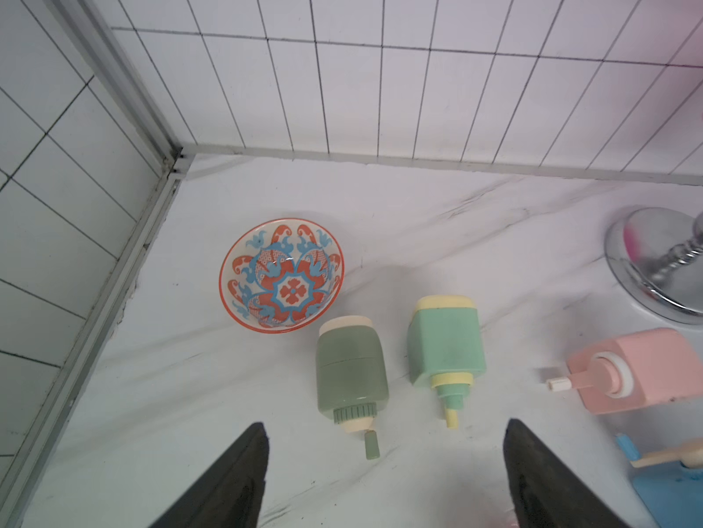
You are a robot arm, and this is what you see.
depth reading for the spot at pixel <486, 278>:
0.34 metres
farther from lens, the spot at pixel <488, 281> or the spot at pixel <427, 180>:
the spot at pixel <427, 180>
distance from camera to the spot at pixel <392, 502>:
0.25 metres
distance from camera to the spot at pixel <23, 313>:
0.32 metres
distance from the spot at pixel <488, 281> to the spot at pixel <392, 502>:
0.23 metres
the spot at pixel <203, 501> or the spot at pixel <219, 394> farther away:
the spot at pixel <219, 394>
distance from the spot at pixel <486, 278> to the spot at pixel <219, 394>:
0.31 metres
